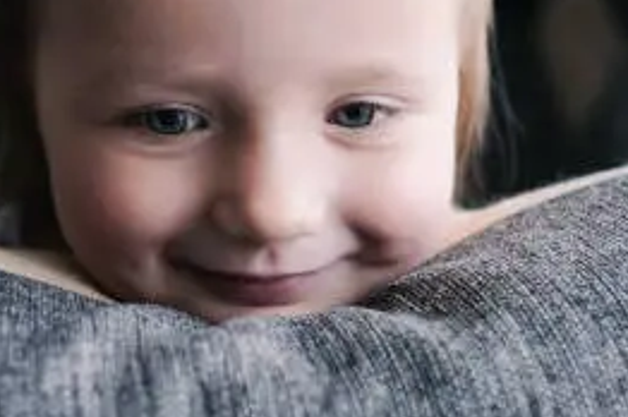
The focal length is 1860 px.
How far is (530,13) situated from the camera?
1.38 metres

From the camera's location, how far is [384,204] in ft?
2.33

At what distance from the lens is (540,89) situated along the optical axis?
1312 millimetres

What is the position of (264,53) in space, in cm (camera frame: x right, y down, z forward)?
(-2, -5, 66)

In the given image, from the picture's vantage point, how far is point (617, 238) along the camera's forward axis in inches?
22.1

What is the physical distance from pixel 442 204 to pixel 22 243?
9.5 inches

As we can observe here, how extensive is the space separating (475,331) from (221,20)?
182mm

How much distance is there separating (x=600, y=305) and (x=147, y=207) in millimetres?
225

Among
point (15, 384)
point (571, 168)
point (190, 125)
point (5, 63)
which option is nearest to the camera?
point (15, 384)

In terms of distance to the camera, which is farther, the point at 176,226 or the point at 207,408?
the point at 176,226

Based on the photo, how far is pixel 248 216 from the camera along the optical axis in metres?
0.67

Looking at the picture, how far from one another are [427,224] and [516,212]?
83 millimetres

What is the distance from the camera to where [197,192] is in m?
0.69

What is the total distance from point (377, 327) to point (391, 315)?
0.01 m

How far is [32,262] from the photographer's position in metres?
0.67

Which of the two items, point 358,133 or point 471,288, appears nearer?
point 471,288

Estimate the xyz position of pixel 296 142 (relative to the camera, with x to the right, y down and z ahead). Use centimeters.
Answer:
(-1, -2, 68)

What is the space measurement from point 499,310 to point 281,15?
0.55 ft

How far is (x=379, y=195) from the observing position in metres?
0.71

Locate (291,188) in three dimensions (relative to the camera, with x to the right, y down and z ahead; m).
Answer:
(-0.01, -0.01, 0.67)

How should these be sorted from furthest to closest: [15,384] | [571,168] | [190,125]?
[571,168] > [190,125] > [15,384]

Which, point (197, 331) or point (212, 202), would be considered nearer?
point (197, 331)

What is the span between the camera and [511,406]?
0.50 meters
